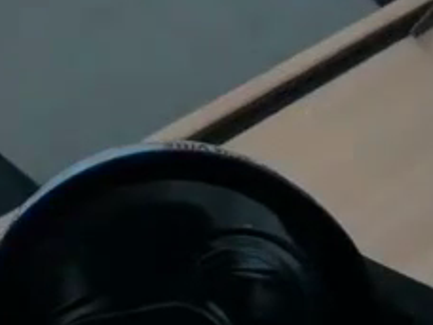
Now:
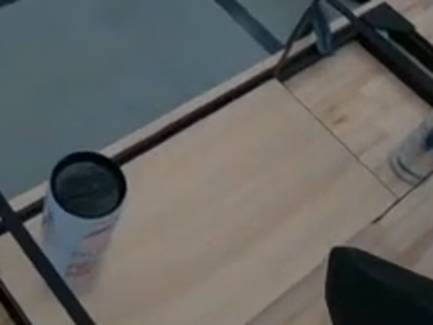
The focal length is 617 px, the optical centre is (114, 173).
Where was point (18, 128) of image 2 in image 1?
[59, 58]
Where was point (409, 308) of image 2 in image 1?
on the gripper
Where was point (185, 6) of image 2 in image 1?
out of view
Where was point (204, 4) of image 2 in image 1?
out of view
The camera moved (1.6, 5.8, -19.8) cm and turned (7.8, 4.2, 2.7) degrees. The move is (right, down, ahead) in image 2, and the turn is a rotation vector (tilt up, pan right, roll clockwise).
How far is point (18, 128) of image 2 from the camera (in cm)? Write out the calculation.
Same point in image 1: (59, 58)
Lens distortion: small
With the camera's turn undone = (59, 58) rotated by (-7.8, -4.2, -2.7) degrees = (11, 146)
Disparity in y = 146 - 128 = 18 px
Pixels from centre = 146 - 173 = -27 px
Depth = (focal length * move down - pixels from centre * move ahead) / disparity = (617 * 5.8 - (-27) * (-19.8)) / 18 = (3578.6 - 534.6) / 18 = 3044 / 18 = 169.1 cm
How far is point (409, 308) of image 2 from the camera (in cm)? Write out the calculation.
Same point in image 1: it moves with the camera, so can't triangulate
Estimated depth ~ 8.3 cm
